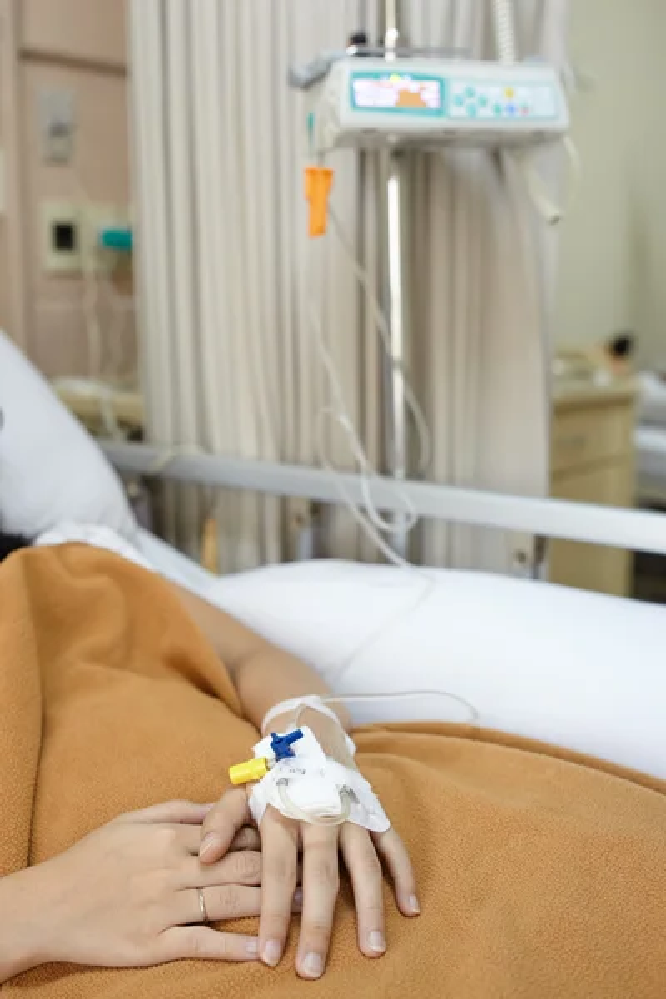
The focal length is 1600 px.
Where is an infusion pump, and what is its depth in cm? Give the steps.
Location: (433, 104)
Edge pixels: (307, 104), (566, 104)
Span in pixels = 566 - 307 = 259 px
Actual span ≈ 32.1 cm
Depth = focal length * actual span / span in pixels = 1600 * 32.1 / 259 = 198.3 cm
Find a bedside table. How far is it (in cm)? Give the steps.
Location: (593, 477)
Edge pixels: (593, 590), (595, 385)
Span in pixels = sqrt((595 - 593)^2 + (590 - 385)^2) = 205 px
Actual span ≈ 43.5 cm
Depth = focal length * actual span / span in pixels = 1600 * 43.5 / 205 = 339.5 cm
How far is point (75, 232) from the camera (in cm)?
315.8
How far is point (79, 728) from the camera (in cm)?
167.5
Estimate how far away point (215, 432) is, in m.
2.60
